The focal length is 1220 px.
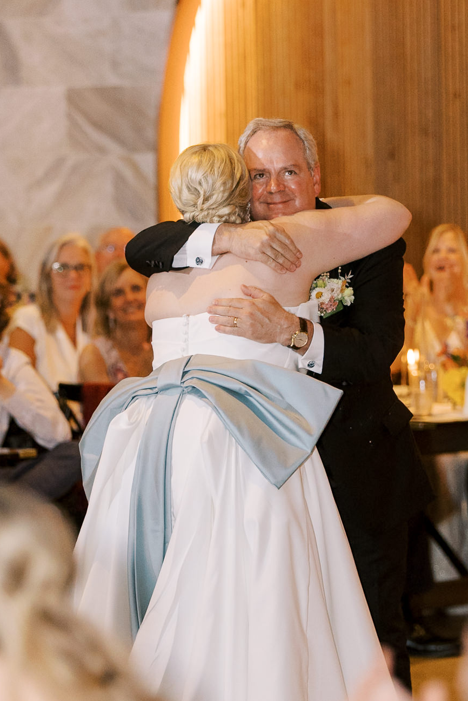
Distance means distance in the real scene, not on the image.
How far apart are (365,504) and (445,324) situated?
2433 mm

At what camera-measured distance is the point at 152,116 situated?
20.3ft

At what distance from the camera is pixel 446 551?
4491 mm

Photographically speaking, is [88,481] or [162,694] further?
[88,481]

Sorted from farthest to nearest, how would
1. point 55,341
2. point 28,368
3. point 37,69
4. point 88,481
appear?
point 37,69, point 55,341, point 28,368, point 88,481

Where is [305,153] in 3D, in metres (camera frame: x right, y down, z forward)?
(0.17, -0.46, 2.85)

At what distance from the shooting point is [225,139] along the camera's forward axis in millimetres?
6642

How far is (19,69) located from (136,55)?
67 centimetres

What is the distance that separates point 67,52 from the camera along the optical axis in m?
6.32

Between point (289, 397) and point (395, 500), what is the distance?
51cm

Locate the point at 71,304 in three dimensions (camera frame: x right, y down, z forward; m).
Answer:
(-0.71, -0.20, 5.36)

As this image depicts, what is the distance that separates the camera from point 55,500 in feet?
14.6

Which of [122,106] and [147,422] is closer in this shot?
[147,422]

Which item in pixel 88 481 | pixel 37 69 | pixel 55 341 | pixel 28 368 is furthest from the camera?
pixel 37 69

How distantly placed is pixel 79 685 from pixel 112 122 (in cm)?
526

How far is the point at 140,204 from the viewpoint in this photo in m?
6.21

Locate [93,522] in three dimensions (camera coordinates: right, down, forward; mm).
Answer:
(-298, 365, 2594)

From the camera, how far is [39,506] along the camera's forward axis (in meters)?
1.26

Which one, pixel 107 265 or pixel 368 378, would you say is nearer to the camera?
pixel 368 378

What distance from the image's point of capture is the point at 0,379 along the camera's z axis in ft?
14.2

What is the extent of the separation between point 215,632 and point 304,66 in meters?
4.84

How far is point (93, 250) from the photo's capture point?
629 cm

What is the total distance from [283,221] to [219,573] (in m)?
0.77
